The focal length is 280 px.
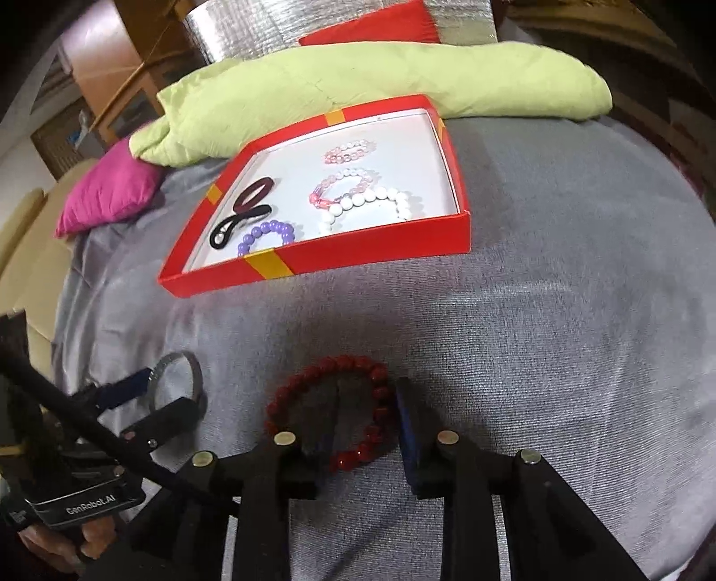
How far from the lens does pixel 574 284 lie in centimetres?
12.5

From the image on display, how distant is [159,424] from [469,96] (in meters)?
0.434

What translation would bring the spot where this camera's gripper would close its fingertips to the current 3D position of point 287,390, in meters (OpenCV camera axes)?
(-0.040, 0.003, 0.007)

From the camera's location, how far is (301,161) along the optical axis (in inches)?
11.14

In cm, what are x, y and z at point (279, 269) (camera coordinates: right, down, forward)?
(-5.7, -3.1, 18.1)

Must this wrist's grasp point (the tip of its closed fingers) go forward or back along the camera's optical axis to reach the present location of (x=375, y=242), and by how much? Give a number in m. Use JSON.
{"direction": "forward", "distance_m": 0.026}

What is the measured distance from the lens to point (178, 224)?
1.118 feet

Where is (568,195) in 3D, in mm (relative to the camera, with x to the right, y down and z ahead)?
(170, -98, 164)

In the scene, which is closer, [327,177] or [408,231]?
[408,231]

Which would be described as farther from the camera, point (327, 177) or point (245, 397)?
point (327, 177)

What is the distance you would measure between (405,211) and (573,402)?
6.05 inches

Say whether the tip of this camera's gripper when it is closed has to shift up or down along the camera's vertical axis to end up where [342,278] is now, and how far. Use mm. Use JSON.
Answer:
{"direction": "up", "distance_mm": 60}

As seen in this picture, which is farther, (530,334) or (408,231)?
(408,231)

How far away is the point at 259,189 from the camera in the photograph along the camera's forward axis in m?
0.278

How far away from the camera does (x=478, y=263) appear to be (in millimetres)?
150

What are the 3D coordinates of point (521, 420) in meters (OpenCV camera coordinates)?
(0.070, 0.047, 0.101)

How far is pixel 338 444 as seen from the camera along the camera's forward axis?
4.70 inches

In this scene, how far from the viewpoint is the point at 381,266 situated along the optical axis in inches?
6.63

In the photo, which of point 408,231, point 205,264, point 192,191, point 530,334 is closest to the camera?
point 530,334

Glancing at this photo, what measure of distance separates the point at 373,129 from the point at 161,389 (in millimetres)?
353

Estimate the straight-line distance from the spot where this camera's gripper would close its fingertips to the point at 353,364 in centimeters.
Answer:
1.4

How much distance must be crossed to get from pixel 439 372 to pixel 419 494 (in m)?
0.067

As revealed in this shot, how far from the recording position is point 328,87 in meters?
0.272

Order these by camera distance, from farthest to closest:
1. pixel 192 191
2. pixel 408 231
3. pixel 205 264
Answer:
pixel 192 191 → pixel 205 264 → pixel 408 231

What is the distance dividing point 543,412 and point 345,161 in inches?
10.51

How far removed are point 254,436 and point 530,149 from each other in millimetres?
343

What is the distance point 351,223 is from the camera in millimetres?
192
